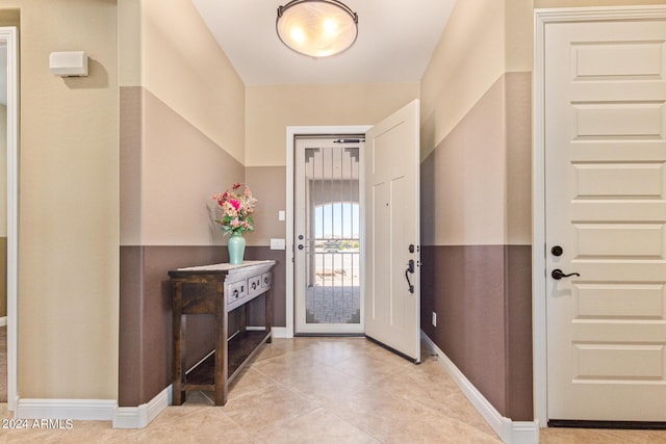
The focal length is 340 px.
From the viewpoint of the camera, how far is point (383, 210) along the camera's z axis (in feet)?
11.2

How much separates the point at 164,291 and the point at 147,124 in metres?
1.02

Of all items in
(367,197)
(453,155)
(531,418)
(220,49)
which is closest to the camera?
(531,418)

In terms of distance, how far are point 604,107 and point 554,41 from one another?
458 millimetres

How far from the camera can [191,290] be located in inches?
86.1

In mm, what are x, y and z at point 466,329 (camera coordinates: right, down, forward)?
(926, 742, 2359)

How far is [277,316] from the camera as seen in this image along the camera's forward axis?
12.3 feet

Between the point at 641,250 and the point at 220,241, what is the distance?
3.00 metres

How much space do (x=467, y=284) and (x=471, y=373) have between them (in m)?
0.58

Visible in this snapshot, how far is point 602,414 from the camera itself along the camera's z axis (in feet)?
6.15

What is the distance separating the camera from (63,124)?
79.4 inches

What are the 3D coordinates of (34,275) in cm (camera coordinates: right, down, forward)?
(-176, 31, 201)

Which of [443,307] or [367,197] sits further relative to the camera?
[367,197]

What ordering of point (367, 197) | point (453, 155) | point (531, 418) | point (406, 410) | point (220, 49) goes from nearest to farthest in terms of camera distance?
point (531, 418) → point (406, 410) → point (453, 155) → point (220, 49) → point (367, 197)

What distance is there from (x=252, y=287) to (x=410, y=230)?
4.73ft

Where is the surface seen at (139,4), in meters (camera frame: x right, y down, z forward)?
(-1.09, -1.23, 1.92)

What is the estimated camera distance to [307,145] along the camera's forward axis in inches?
152

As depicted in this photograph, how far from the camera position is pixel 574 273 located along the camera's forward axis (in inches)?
73.4

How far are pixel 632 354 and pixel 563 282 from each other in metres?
0.54

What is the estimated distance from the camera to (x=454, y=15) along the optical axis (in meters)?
2.59

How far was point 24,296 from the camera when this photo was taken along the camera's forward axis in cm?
201

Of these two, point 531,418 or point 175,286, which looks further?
point 175,286
